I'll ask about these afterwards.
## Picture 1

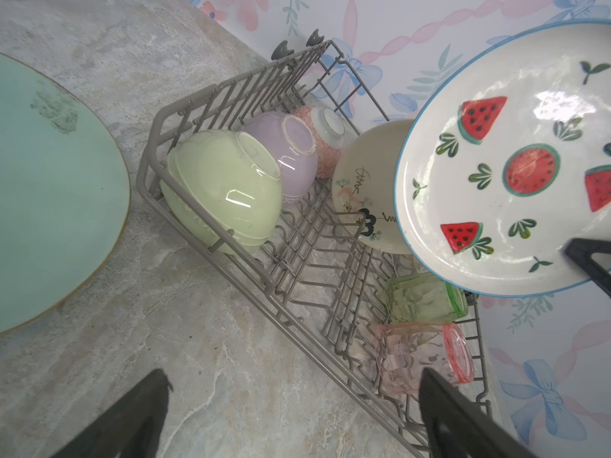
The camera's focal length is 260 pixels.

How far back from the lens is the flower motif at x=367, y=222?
About 42.9 cm.

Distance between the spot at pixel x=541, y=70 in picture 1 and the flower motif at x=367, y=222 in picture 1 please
About 25.8 cm.

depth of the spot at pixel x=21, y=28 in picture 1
About 21.7 cm.

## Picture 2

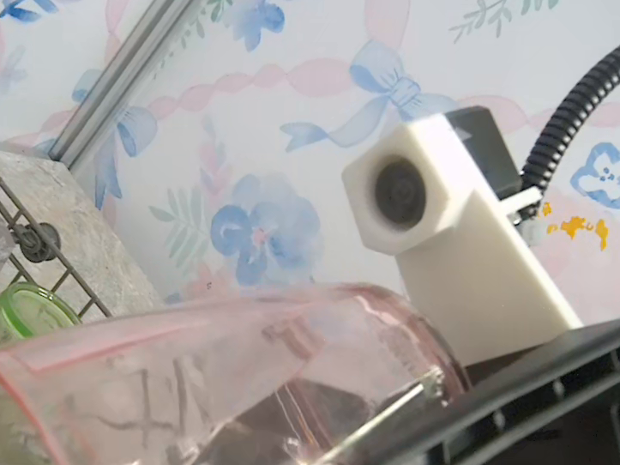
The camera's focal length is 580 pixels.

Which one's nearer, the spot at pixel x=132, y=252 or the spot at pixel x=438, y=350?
The spot at pixel x=438, y=350.

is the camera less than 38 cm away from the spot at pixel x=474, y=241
Yes.

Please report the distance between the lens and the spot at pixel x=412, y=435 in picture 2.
About 9.8 cm.

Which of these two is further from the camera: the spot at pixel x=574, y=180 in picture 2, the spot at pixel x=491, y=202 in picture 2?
The spot at pixel x=574, y=180 in picture 2.

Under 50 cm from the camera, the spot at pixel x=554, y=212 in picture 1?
Yes.

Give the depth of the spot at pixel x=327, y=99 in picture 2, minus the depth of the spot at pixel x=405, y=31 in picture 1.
22.9 cm.

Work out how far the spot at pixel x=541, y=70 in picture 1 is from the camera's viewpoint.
About 20.5 cm.

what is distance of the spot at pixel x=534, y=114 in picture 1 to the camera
About 21.8 cm.

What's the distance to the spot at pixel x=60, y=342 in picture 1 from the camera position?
About 16.0 cm.

